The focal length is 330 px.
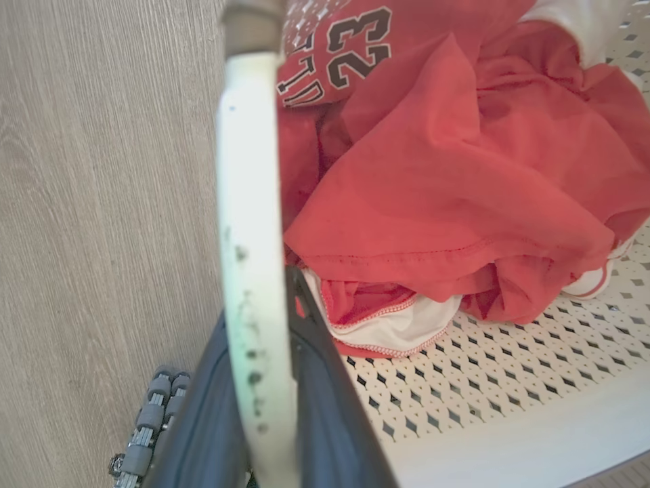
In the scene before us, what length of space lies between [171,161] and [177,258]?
0.380 feet

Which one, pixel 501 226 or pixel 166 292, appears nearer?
pixel 501 226

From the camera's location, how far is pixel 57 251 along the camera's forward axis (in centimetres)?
34.1

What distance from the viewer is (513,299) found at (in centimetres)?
21.6

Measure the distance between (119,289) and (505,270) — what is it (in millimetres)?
388

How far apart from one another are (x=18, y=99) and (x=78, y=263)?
191 mm

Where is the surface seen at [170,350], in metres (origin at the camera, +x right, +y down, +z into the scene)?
(-0.195, 0.135, 0.400)

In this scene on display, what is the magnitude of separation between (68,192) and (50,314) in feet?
0.487

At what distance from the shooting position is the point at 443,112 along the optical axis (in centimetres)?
12.8

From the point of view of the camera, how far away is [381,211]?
0.531 feet

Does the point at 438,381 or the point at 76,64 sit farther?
the point at 76,64

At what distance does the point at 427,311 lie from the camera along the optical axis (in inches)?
8.49

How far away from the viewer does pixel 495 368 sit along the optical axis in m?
0.209

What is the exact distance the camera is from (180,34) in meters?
0.347

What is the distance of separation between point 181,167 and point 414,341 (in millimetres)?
309

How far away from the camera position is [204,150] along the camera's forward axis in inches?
14.71

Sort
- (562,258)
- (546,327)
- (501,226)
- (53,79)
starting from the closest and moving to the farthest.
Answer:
(501,226)
(562,258)
(546,327)
(53,79)

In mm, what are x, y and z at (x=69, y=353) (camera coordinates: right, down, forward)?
(-311, 135, 365)

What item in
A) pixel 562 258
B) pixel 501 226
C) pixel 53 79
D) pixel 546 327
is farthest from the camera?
pixel 53 79

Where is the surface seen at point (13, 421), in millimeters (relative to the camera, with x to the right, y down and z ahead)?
(-389, 226, 360)

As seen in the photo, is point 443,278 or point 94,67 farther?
point 94,67

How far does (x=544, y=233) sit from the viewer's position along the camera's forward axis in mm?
171

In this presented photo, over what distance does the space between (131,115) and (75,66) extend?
0.251 feet
